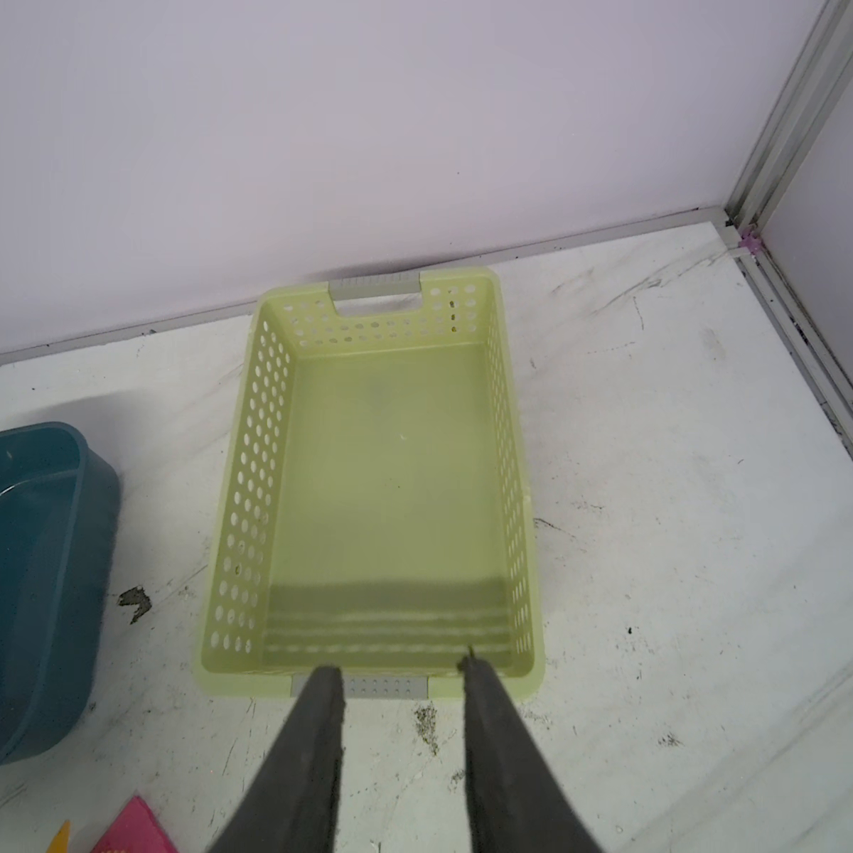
- left or right: which way does the blue tub near (x=75, y=443) go to reach the green basket near (x=253, y=480)?
- Right
- If the gripper moves 100 mm straight forward, do its fingertips overshoot the position level with the green basket near (x=253, y=480)?
- No
